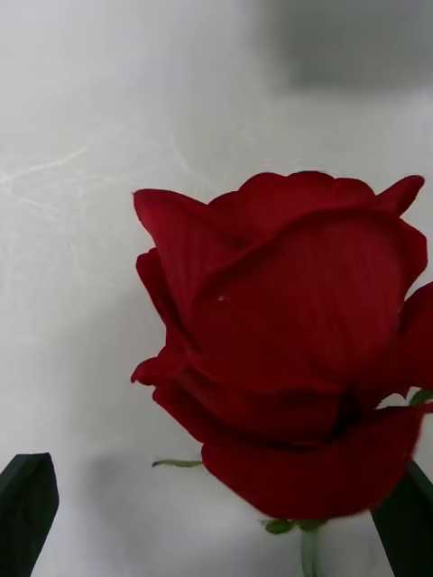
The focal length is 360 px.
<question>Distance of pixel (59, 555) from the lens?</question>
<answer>The camera is 121 mm from pixel (59, 555).</answer>
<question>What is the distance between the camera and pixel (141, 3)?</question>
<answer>It's 140 mm away.</answer>
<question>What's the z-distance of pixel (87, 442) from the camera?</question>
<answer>About 124 mm.</answer>
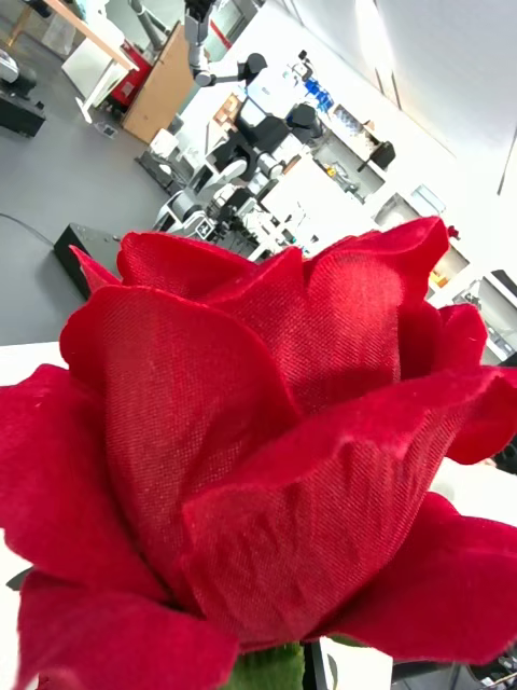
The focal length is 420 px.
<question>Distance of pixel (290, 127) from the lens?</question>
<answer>The camera is 2239 mm from pixel (290, 127).</answer>
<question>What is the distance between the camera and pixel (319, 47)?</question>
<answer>It's 5323 mm away.</answer>
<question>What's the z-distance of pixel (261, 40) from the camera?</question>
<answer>About 5585 mm.</answer>
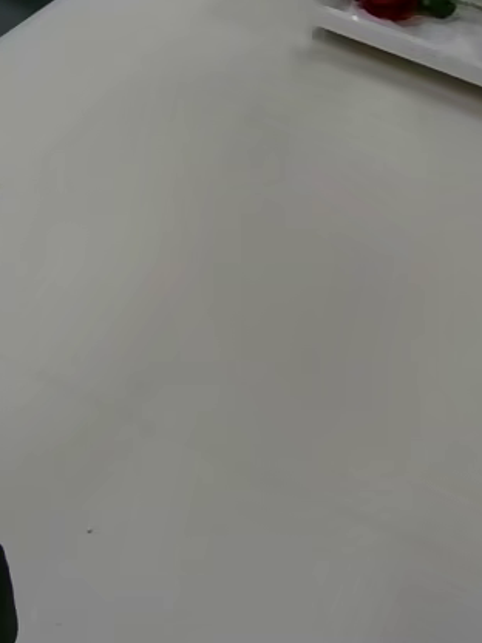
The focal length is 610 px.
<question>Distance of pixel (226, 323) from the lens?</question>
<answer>The camera is 420 mm from pixel (226, 323).</answer>
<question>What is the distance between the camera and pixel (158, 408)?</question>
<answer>It's 380 mm away.</answer>
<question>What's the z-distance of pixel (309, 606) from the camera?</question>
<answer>About 328 mm.</answer>
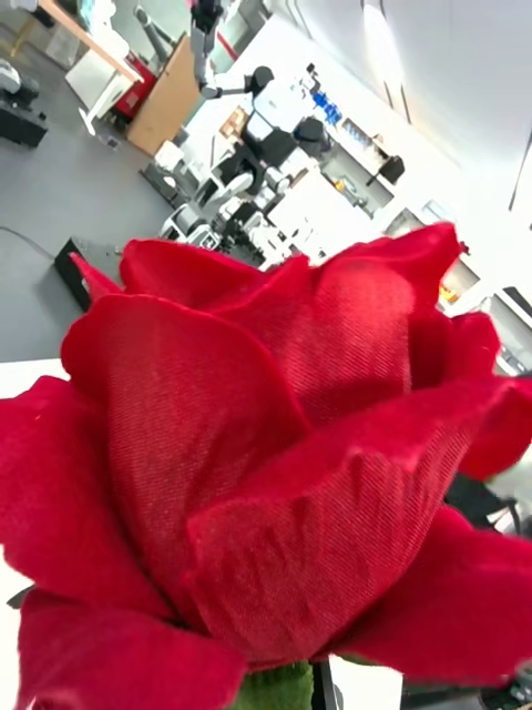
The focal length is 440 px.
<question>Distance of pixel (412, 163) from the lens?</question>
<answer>The camera is 5134 mm from pixel (412, 163).</answer>
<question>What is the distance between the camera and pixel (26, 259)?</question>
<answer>It's 2166 mm away.</answer>
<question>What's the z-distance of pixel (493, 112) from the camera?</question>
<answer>About 3778 mm.</answer>
